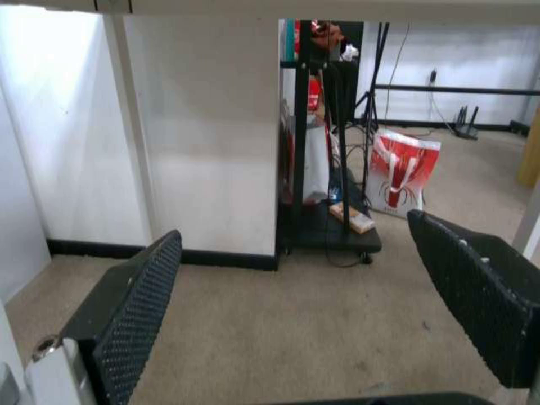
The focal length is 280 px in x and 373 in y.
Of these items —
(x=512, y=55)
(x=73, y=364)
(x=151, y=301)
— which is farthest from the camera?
(x=512, y=55)

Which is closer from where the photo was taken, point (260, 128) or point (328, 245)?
point (260, 128)

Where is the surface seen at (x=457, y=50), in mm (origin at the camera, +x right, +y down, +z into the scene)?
(1706, -1091, 2568)

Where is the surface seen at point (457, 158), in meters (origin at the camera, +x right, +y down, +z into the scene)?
(1.390, -0.274, 2.090)

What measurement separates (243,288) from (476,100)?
112.25 inches

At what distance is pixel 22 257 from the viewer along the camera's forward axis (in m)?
0.924

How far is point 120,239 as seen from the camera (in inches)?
40.70

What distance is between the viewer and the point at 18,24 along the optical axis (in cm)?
79.3

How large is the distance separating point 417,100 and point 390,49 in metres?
0.469

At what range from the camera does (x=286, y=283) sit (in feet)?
3.216

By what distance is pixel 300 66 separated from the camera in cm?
90.7

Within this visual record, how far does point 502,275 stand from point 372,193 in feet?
4.510

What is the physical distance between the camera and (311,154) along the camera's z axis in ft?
3.604

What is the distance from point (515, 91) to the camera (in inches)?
96.98

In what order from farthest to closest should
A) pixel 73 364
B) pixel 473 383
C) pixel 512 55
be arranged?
pixel 512 55
pixel 473 383
pixel 73 364

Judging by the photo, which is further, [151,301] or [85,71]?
[85,71]

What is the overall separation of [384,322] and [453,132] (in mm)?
2423

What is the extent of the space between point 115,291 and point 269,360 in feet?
2.382

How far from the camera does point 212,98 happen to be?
836mm

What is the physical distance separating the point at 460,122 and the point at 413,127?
0.446 meters

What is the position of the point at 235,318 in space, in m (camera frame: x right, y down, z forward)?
(-0.119, 0.259, 0.853)

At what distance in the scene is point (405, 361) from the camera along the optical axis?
2.473 ft

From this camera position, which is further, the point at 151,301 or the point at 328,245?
the point at 328,245
